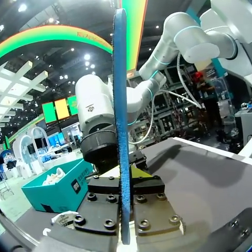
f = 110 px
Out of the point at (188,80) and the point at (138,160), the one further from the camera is the point at (188,80).
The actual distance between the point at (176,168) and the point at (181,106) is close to 88.9 inches.
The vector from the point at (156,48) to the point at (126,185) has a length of 20.1 inches.
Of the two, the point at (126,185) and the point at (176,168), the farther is the point at (176,168).
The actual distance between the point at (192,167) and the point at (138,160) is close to 11.5 inches.
